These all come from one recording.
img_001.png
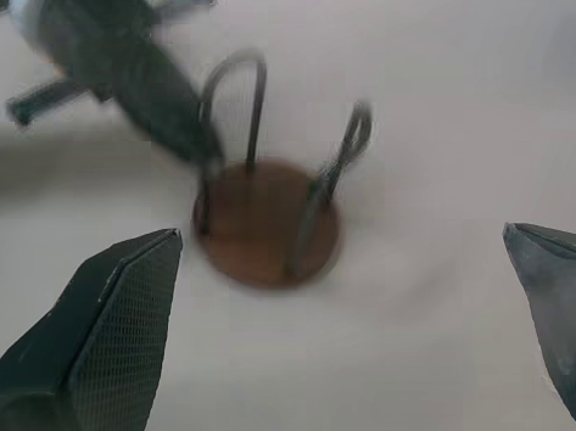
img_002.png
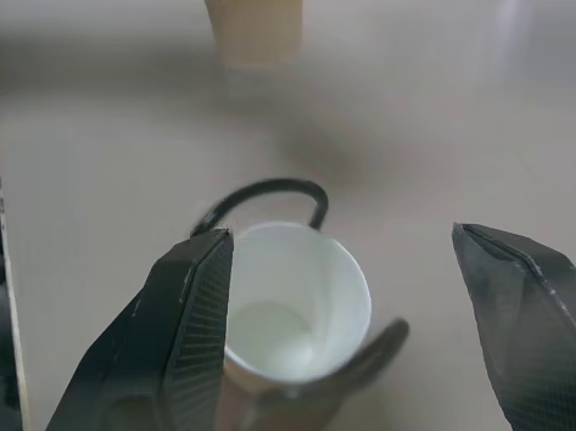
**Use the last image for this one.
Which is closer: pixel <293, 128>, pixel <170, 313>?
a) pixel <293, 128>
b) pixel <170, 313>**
b

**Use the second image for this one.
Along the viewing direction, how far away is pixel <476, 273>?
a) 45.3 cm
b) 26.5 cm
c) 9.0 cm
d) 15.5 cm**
c

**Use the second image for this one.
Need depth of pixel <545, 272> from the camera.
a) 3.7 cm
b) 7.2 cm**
b

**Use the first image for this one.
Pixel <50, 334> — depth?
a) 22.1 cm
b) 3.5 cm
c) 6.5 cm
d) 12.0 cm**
c

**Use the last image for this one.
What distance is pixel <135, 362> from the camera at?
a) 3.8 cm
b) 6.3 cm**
b

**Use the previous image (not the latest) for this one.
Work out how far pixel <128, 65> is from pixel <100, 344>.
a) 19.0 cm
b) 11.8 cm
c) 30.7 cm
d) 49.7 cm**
a

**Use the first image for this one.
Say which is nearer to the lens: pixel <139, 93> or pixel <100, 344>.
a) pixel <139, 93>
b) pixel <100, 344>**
b

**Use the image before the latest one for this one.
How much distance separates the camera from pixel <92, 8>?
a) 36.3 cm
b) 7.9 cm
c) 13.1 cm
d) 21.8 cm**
d

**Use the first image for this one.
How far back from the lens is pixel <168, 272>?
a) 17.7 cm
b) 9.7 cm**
b

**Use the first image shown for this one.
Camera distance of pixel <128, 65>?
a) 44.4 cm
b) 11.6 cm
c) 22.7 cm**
c

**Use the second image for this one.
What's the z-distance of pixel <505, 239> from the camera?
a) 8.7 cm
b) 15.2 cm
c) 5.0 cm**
a

